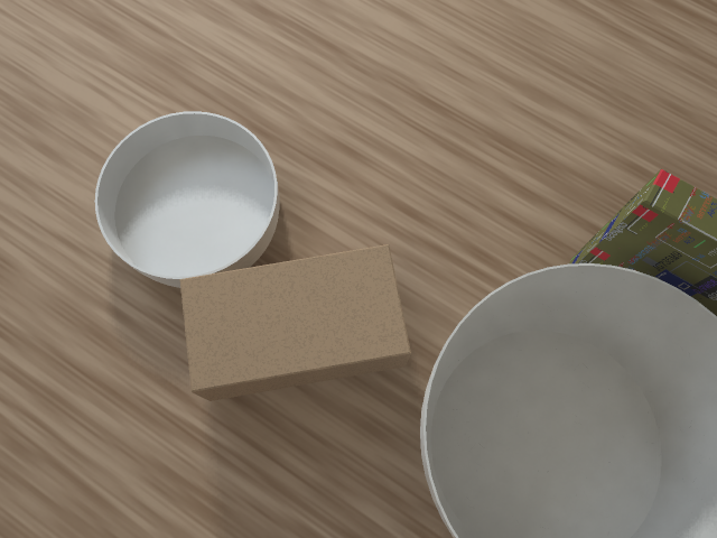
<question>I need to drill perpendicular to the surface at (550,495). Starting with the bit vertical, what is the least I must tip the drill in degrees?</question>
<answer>0</answer>
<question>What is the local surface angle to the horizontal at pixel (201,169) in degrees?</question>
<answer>0</answer>
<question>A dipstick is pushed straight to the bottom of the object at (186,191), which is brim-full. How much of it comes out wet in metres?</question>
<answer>0.024</answer>
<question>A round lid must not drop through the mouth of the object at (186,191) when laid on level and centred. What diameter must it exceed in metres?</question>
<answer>0.101</answer>
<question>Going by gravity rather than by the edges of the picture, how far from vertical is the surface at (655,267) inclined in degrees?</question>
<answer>0</answer>
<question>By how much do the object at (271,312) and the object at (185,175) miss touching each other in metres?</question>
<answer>0.005</answer>
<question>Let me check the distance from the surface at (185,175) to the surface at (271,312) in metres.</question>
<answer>0.121</answer>
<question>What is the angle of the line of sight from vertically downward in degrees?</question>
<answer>17</answer>
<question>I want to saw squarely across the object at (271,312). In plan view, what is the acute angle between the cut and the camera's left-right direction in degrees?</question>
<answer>80</answer>
